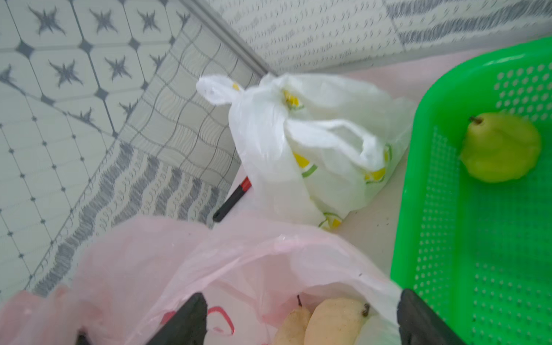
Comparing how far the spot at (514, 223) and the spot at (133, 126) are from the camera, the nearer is the spot at (514, 223).
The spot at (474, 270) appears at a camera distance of two hundred forty-three millimetres.
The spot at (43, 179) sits four hundred seventy-four millimetres from the camera.
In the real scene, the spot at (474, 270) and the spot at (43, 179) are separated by six hundred sixty-one millimetres, point to point.
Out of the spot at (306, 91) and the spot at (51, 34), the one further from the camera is the spot at (51, 34).
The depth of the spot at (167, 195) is six hundred seven millimetres.
